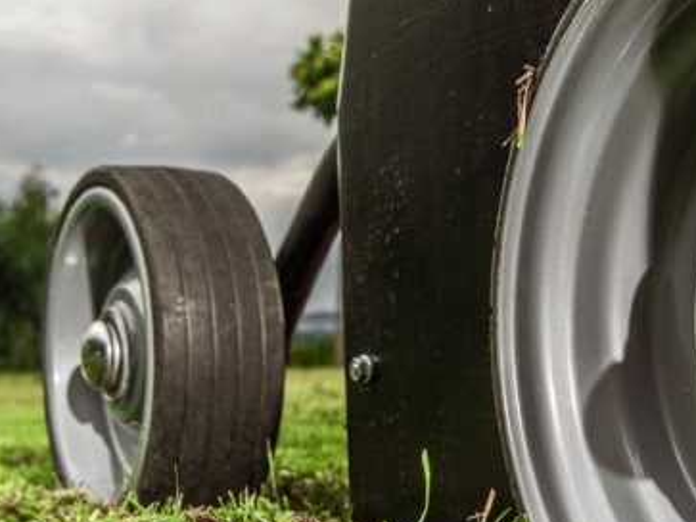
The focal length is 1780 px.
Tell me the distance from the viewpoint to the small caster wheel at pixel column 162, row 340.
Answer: 38.5 inches.
